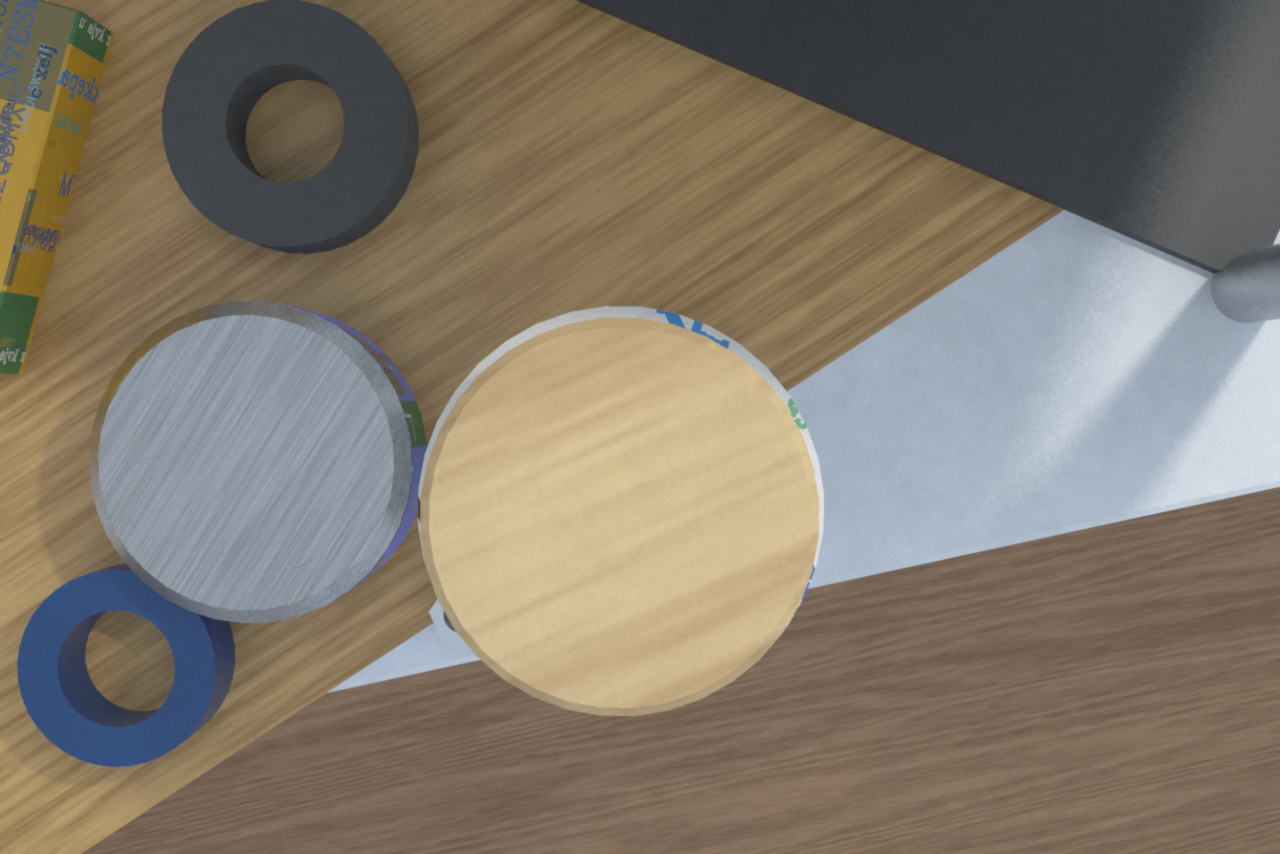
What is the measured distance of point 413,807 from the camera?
1039 millimetres

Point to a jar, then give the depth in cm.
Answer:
(620, 510), 26.2 cm

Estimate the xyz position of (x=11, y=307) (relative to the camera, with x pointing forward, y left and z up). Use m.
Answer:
(0.375, 0.170, 0.032)

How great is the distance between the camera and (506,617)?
0.861 ft

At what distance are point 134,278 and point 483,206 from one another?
101mm

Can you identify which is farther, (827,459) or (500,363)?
(827,459)

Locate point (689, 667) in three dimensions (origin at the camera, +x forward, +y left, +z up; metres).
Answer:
(0.263, -0.009, -0.046)

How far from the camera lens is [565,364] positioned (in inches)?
10.29

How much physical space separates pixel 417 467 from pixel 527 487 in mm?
116

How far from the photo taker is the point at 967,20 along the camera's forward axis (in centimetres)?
38.6

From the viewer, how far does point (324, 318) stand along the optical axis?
364mm

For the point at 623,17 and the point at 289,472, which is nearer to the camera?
the point at 289,472

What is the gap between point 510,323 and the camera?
393 millimetres

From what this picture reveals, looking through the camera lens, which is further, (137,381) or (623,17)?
(623,17)

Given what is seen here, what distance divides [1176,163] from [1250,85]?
0.030 meters

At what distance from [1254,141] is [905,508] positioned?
14.1 cm

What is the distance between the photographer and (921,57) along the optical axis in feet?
1.267

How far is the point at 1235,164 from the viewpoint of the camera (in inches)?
15.23
